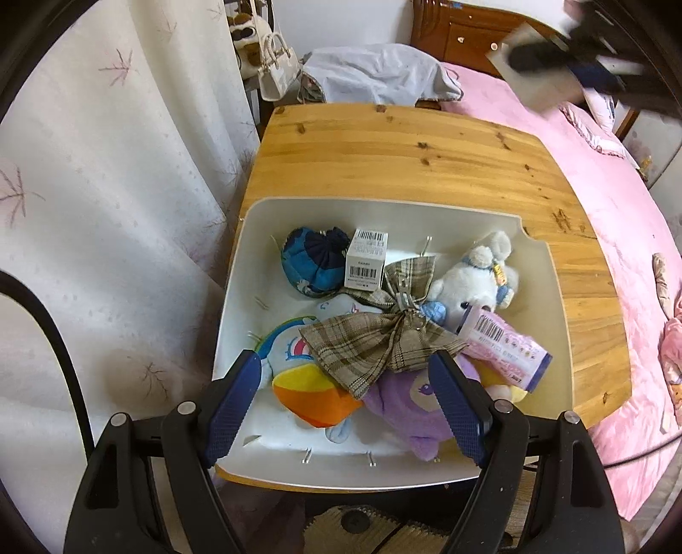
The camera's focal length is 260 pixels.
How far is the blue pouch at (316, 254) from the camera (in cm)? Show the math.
Real size ~ 7.2 cm
Edge pixels: (316, 230), (316, 297)
Size in the image = 297 - 230 = 67 px
Distance = focal length * real size / size in the image = 260 * 7.2 / 67 = 27.9 cm
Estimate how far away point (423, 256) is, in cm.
28.7
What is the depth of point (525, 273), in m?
0.248
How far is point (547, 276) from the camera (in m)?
0.212
